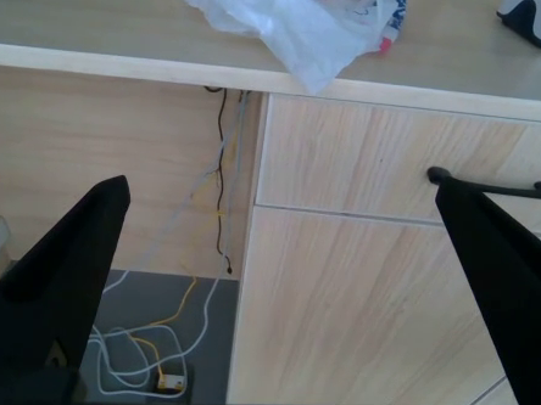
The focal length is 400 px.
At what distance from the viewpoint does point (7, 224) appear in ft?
3.886

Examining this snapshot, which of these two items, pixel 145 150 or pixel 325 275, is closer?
pixel 325 275

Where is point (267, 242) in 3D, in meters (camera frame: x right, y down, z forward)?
(-0.003, 0.049, 0.484)

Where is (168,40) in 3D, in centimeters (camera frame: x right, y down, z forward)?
(-9.3, -15.0, 36.6)

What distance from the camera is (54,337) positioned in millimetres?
80

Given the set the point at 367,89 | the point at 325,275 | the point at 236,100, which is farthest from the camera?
the point at 236,100

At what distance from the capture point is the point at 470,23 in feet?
1.477

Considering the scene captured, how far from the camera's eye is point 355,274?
0.513 meters

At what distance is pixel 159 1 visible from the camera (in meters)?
0.428

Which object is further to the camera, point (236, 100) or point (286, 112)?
point (236, 100)

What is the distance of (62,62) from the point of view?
34.6 cm

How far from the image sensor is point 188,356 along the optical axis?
1132mm

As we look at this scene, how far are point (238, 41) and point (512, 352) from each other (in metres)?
0.344

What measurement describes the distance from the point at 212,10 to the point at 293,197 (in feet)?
0.670

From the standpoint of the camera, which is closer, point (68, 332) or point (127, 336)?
point (68, 332)

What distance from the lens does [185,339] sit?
1.162m

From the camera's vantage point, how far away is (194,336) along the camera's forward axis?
116.9cm

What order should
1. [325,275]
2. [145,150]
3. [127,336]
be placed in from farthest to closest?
[127,336]
[145,150]
[325,275]

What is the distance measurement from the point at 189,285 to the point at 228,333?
0.663 ft

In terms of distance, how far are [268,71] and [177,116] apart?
61.9 centimetres

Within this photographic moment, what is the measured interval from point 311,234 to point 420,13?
0.924 ft

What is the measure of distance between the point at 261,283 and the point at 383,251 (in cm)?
16.6

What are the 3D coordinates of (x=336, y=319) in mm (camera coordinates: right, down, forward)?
(97, 170, 584)
